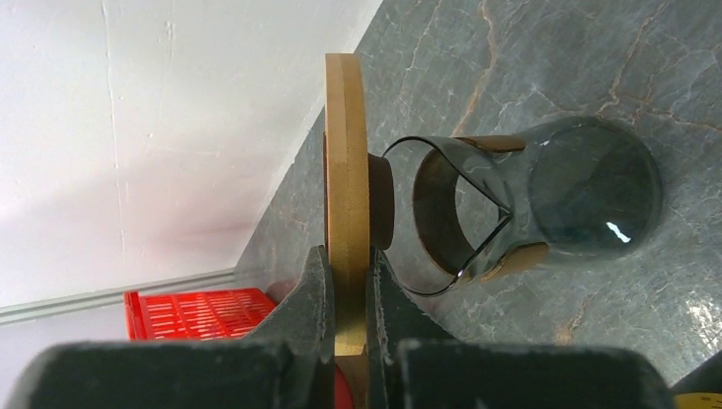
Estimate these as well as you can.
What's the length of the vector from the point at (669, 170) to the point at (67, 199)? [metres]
0.674
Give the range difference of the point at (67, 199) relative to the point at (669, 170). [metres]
0.367
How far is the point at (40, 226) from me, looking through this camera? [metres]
0.627
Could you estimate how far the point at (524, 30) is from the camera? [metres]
0.281
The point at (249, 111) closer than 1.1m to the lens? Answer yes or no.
Yes
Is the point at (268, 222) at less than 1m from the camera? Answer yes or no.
Yes
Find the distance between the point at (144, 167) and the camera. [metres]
0.572
